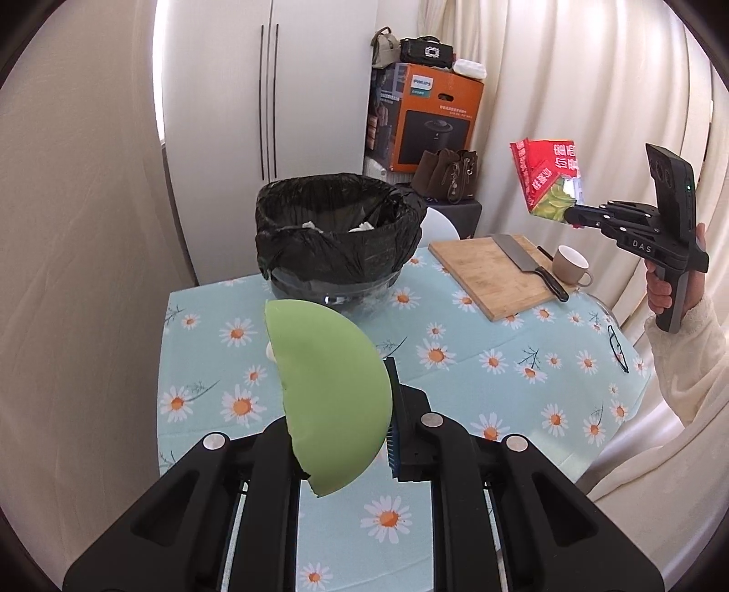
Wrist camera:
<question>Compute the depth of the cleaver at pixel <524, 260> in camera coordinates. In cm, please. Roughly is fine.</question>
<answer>The depth of the cleaver at pixel <524, 260> is 64 cm.</answer>
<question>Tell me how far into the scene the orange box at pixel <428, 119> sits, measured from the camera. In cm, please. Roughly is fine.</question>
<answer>From the look of it, the orange box at pixel <428, 119> is 105 cm from the camera.</answer>
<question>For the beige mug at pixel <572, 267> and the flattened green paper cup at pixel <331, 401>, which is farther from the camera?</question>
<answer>Looking at the beige mug at pixel <572, 267> and the flattened green paper cup at pixel <331, 401>, the one further back is the beige mug.</answer>
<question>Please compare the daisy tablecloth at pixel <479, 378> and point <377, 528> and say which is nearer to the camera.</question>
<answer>Out of the daisy tablecloth at pixel <479, 378> and point <377, 528>, closest to the camera is point <377, 528>.</answer>
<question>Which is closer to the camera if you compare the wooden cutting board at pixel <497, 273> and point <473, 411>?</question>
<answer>For the wooden cutting board at pixel <497, 273> versus point <473, 411>, closer to the camera is point <473, 411>.</answer>
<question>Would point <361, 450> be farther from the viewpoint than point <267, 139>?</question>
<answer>no</answer>
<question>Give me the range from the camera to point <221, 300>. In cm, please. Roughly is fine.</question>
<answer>The range from the camera to point <221, 300> is 48 cm.</answer>
